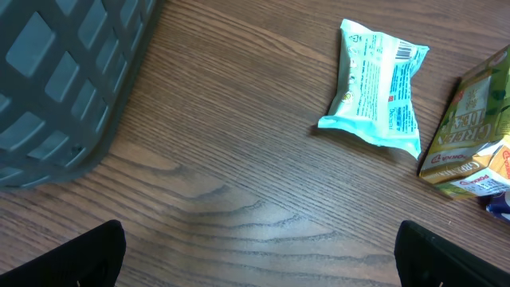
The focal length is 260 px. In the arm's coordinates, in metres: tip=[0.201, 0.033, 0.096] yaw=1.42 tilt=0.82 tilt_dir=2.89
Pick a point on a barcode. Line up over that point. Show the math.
Barcode: at (404, 50)
Spot straight below the gripper: (238, 238)
Offset right in the image: about 0.148 m
Offset up in the image: about 0.167 m
Image right, in the arm's axes = (cos(yaw), sin(yaw)) = (cos(1.42), sin(1.42)) = (0.150, 0.989)
Image up, in the arm's axes = (-sin(yaw), cos(yaw)) = (-0.989, 0.150)
Move = offset right * image right + offset up * image up = 0.148 * (0.150, 0.989) + 0.167 * (-0.989, 0.150) = (-0.143, 0.171) m
New position = tip + move = (0.201, 0.033) + (-0.143, 0.171) = (0.058, 0.204) m
Length of the move = sqrt((-0.143)^2 + 0.171^2) = 0.223 m
Lined up to begin with (within 0.02 m)? 0.223 >= 0.02, so no
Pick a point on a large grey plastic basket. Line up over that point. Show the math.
Large grey plastic basket: at (75, 41)
Spot straight below the gripper: (238, 238)
Offset right in the image: about -0.087 m
Offset up in the image: about 0.086 m
Image right, in the arm's axes = (cos(yaw), sin(yaw)) = (cos(1.42), sin(1.42)) = (0.150, 0.989)
Image up, in the arm's axes = (-sin(yaw), cos(yaw)) = (-0.989, 0.150)
Move = offset right * image right + offset up * image up = -0.087 * (0.150, 0.989) + 0.086 * (-0.989, 0.150) = (-0.098, -0.073) m
New position = tip + move = (0.201, 0.033) + (-0.098, -0.073) = (0.103, -0.040) m
Length of the move = sqrt((-0.098)^2 + (-0.073)^2) = 0.122 m
Lined up to begin with (within 0.02 m)? 0.122 >= 0.02, so no
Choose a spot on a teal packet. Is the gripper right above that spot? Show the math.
Teal packet: at (370, 112)
Spot straight below the gripper: (238, 238)
Offset right in the image: about 0.103 m
Offset up in the image: about 0.099 m
Image right, in the arm's axes = (cos(yaw), sin(yaw)) = (cos(1.42), sin(1.42)) = (0.150, 0.989)
Image up, in the arm's axes = (-sin(yaw), cos(yaw)) = (-0.989, 0.150)
Move = offset right * image right + offset up * image up = 0.103 * (0.150, 0.989) + 0.099 * (-0.989, 0.150) = (-0.082, 0.117) m
New position = tip + move = (0.201, 0.033) + (-0.082, 0.117) = (0.119, 0.150) m
Length of the move = sqrt((-0.082)^2 + 0.117^2) = 0.143 m
Lined up (within 0.02 m)? 0.143 >= 0.02, so no
